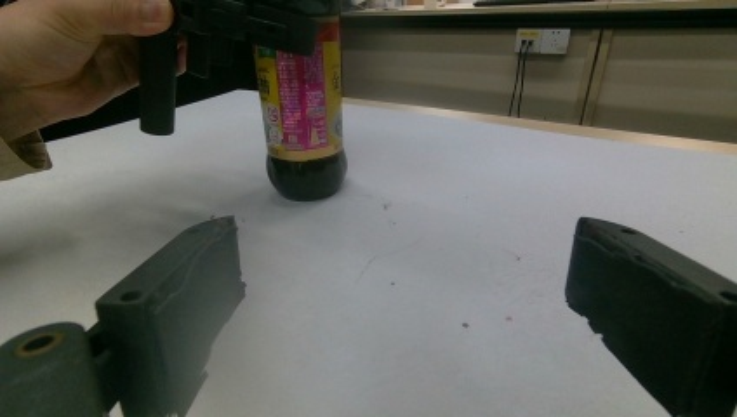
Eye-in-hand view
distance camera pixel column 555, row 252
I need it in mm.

Pixel column 555, row 252 has a depth from the camera of 226 mm.

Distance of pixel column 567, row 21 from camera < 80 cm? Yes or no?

no

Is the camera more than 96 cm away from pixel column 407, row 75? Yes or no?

yes

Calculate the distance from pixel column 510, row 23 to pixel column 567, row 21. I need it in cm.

Pixel column 567, row 21 lies at a distance from pixel column 510, row 23 of about 18.8 cm.

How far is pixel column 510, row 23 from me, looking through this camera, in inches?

From the viewpoint of this photo, pixel column 510, row 23 is 52.3 in away.

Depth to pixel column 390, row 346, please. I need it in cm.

From where the picture was taken, pixel column 390, row 346 is about 17.3 cm away.

